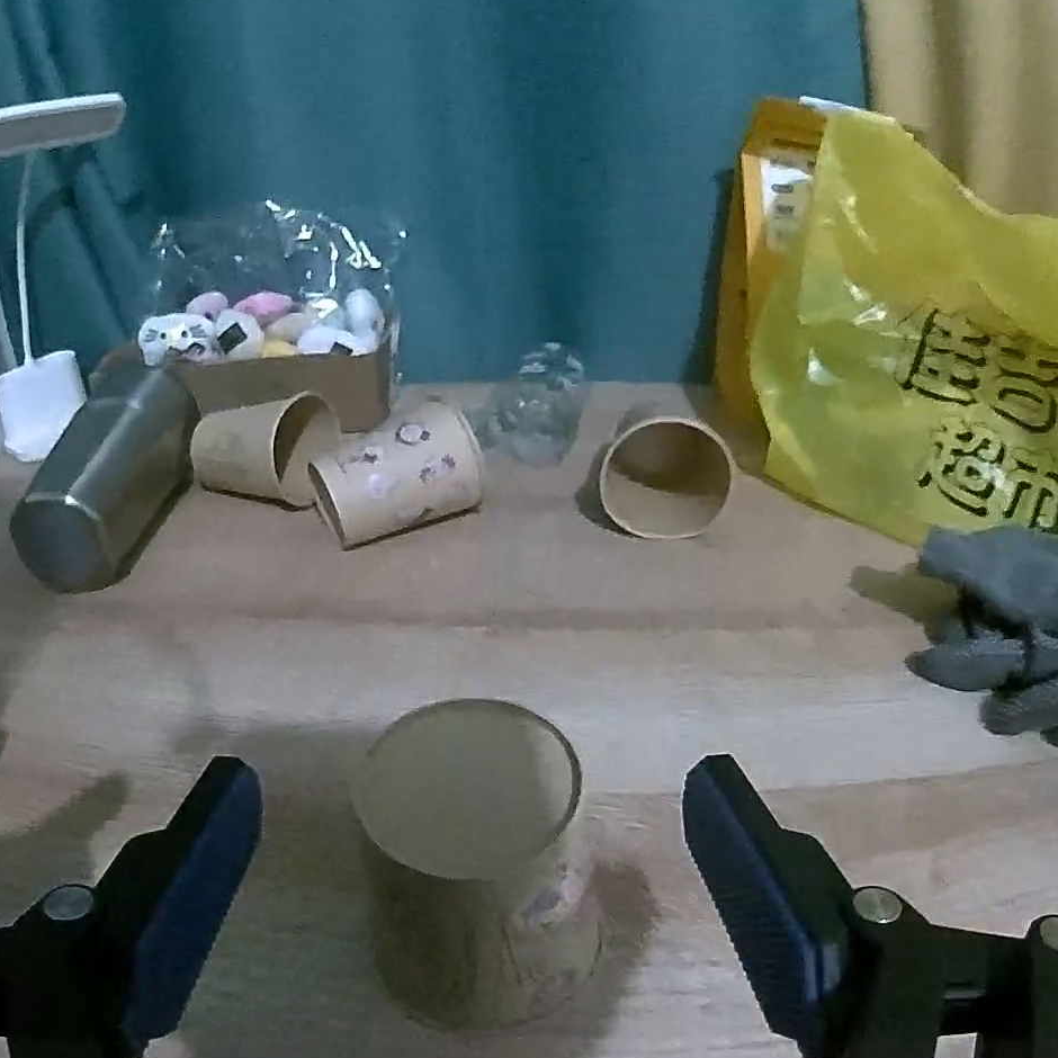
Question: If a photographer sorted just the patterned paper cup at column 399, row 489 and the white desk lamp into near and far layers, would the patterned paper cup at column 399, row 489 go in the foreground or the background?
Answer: the foreground

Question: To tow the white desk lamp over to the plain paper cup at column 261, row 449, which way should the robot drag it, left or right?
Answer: right

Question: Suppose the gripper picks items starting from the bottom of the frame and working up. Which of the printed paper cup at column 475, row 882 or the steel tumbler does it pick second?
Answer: the steel tumbler

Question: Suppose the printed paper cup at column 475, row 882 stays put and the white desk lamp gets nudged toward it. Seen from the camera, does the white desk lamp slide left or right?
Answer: right

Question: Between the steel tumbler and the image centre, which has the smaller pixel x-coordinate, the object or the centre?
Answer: the object

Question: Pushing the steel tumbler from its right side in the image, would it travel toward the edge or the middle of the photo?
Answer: the edge

